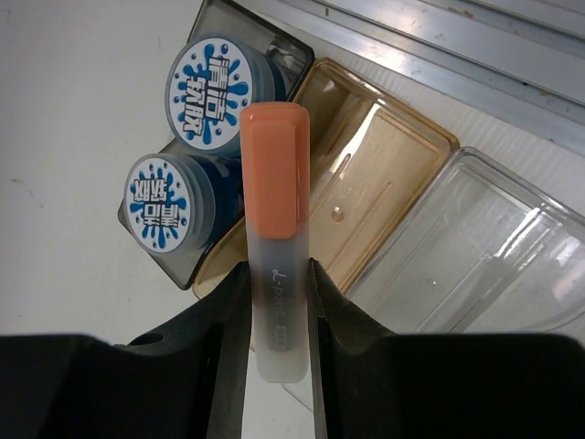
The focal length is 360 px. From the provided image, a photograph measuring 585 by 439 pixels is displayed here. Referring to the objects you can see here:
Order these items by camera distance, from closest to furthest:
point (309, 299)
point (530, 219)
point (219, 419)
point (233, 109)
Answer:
point (219, 419), point (309, 299), point (233, 109), point (530, 219)

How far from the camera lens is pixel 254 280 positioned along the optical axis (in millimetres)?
136

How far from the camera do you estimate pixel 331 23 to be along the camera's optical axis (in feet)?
0.79

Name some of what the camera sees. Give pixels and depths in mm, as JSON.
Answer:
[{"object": "tray", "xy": [384, 174], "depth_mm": 227}, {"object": "rolls", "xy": [215, 87], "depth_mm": 184}, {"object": "orange marker", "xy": [274, 210], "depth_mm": 124}]

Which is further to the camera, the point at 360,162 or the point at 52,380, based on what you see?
the point at 360,162

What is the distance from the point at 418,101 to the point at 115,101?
0.26 metres

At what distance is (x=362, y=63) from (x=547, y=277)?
0.17 m

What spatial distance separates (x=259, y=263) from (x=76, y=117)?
31.6cm

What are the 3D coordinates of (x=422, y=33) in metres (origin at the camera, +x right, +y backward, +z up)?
(0.078, -0.218, 0.115)

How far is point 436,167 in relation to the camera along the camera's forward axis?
8.48 inches

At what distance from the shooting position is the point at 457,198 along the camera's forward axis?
0.703 feet

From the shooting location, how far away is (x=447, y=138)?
212 mm

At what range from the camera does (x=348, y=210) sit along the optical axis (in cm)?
23.8

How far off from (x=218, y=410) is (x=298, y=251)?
0.06 m

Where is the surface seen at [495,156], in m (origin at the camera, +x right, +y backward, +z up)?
(0.116, -0.206, 0.038)

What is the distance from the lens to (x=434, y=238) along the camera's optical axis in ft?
0.73

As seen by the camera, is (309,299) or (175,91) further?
(175,91)

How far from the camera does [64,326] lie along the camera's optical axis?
0.40m
